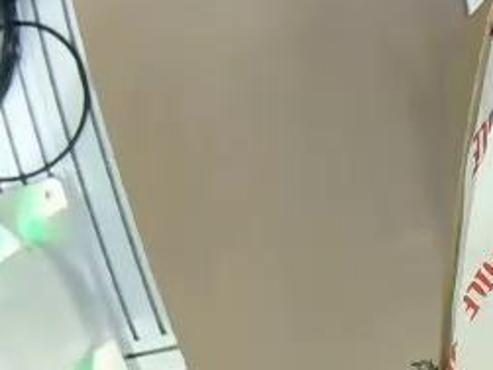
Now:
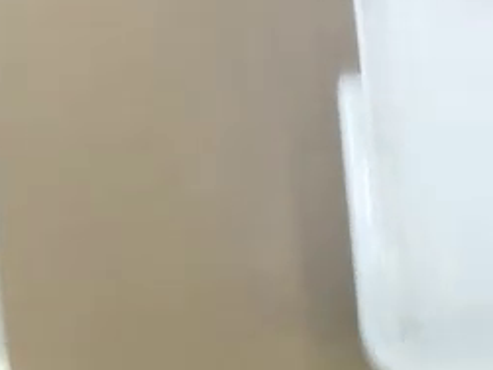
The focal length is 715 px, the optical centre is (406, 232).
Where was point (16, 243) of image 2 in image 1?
[170, 260]
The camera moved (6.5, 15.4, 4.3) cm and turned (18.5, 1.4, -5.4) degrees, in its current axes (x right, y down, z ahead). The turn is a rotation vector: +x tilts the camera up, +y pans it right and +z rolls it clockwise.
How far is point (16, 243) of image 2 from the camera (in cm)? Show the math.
Same point in image 1: (170, 260)
Lens distortion: too large to triangulate
Depth by eye ≈ 42.3 cm
